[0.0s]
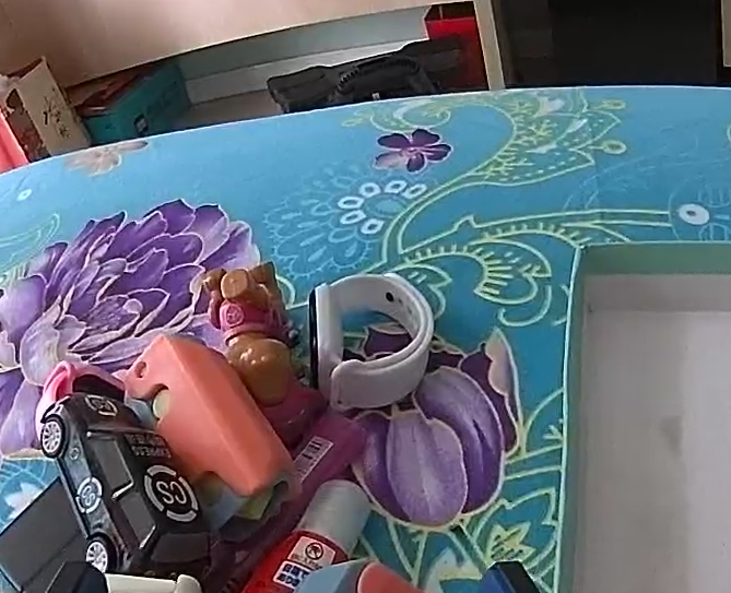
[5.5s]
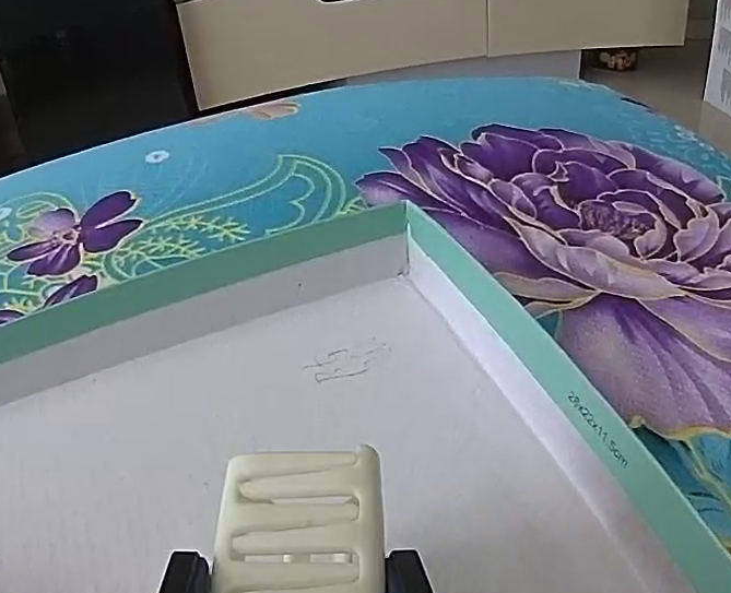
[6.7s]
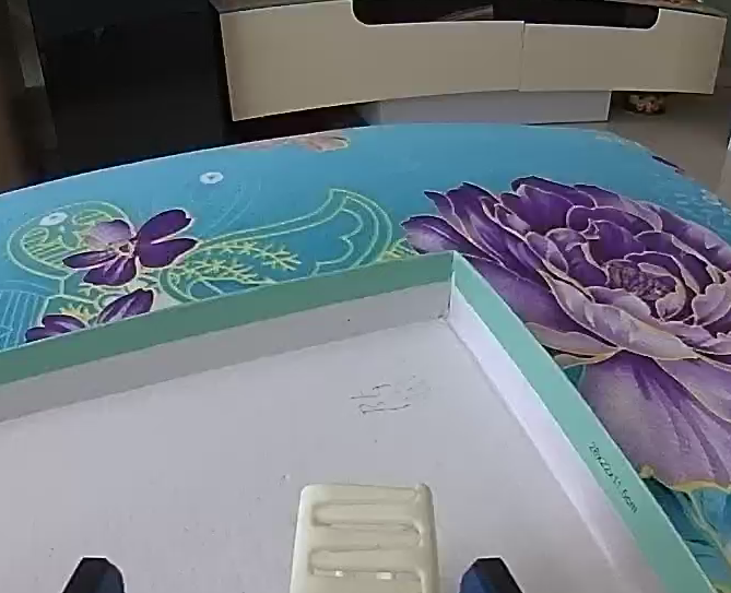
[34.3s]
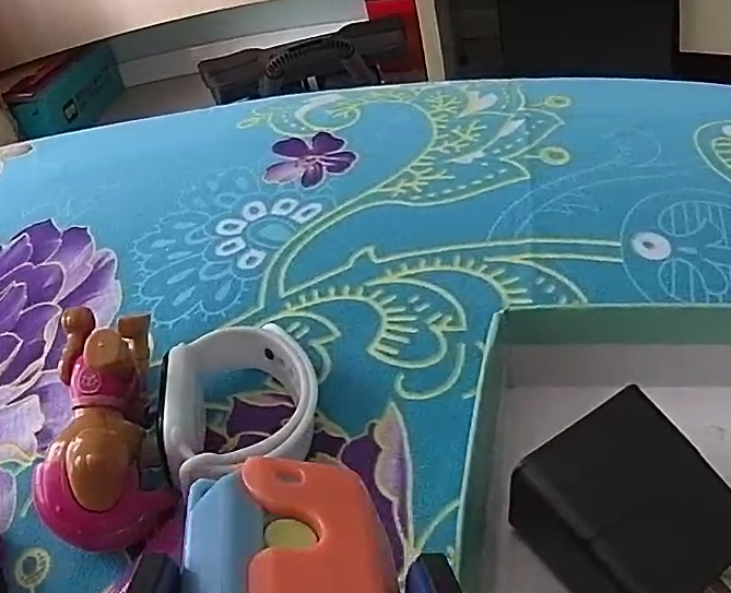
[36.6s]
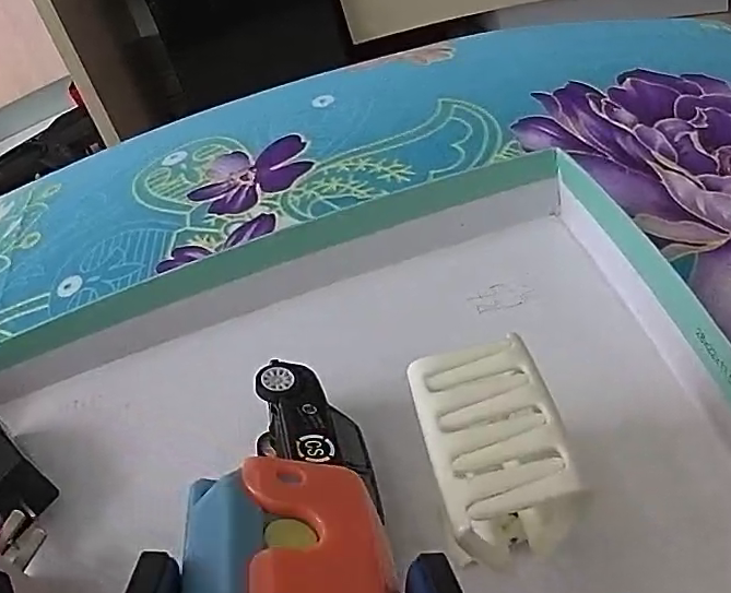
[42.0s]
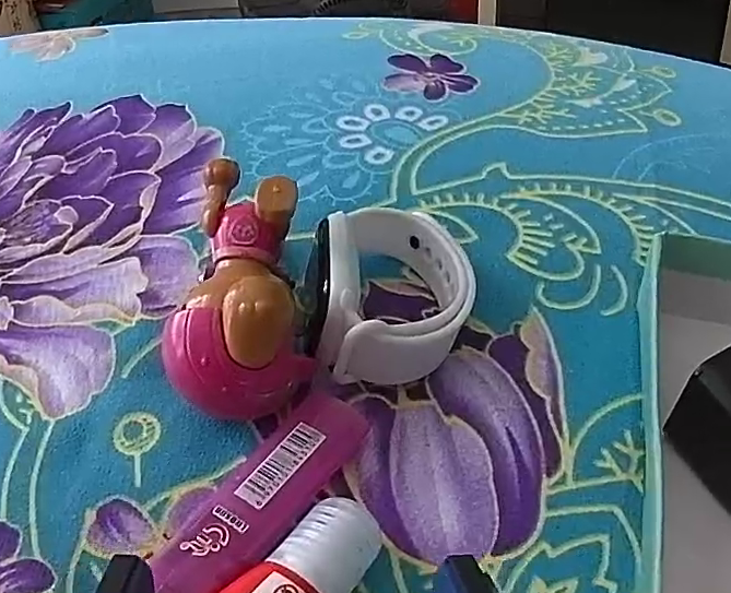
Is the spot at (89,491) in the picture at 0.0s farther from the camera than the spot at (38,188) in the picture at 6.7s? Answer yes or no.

no

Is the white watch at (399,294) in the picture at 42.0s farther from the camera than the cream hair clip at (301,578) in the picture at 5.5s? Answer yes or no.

yes

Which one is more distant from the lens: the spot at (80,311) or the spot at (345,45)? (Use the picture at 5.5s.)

the spot at (345,45)

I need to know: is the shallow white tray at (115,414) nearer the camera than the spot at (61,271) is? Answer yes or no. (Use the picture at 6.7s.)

yes

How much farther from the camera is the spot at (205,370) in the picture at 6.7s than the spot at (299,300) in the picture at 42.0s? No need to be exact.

6 centimeters

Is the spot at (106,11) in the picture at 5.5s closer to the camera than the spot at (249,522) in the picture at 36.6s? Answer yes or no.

no

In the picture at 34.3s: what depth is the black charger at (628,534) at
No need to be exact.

13 centimeters

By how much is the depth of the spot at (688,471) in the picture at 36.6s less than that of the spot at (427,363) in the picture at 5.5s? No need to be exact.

4 centimeters

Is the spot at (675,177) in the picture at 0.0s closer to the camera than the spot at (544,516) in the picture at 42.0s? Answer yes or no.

no

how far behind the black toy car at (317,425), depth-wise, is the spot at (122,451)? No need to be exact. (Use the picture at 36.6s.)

5 centimeters

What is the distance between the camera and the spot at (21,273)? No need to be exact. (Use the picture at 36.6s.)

34 centimeters

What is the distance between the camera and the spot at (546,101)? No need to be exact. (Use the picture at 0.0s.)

38 centimeters

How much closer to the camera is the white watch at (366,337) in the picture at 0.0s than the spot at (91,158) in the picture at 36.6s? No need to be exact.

14 centimeters

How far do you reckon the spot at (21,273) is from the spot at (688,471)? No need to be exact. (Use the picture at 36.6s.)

33 centimeters

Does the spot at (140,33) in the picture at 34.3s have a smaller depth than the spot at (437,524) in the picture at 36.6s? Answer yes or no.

no

